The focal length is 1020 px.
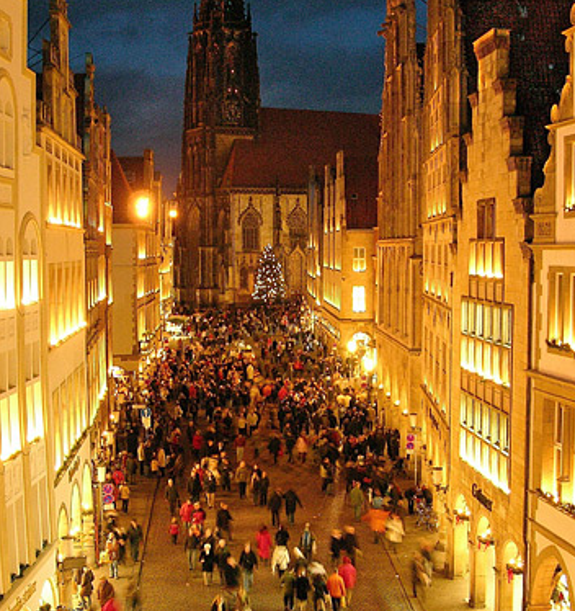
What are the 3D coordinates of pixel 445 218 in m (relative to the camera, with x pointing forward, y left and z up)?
(31.17, -4.76, 2.62)

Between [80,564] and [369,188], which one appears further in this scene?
[369,188]

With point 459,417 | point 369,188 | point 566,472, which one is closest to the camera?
point 566,472

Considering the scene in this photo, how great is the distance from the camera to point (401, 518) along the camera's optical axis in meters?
31.7

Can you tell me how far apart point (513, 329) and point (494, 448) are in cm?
326

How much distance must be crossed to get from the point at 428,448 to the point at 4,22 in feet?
66.8

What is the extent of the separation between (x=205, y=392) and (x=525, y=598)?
30788mm

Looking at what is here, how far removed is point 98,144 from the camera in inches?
1524

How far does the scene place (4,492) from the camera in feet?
59.7

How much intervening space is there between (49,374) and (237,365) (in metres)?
34.8

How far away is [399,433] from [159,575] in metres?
16.7

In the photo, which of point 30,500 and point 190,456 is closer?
point 30,500

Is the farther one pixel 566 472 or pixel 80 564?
pixel 80 564

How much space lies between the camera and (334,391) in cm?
5208

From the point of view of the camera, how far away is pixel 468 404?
1028 inches

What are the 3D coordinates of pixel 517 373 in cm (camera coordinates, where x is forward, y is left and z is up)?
(2132, -478, -142)

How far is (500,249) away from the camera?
76.5 feet

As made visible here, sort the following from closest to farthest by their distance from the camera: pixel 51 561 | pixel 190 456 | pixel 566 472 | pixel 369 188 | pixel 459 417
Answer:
pixel 566 472 < pixel 51 561 < pixel 459 417 < pixel 190 456 < pixel 369 188

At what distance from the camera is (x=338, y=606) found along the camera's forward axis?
23.3 m

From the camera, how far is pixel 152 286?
215 feet

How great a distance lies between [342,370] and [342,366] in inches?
32.9

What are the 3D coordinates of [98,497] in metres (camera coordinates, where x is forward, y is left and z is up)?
(27.11, 5.06, -5.14)

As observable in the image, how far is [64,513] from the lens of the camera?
25176 millimetres
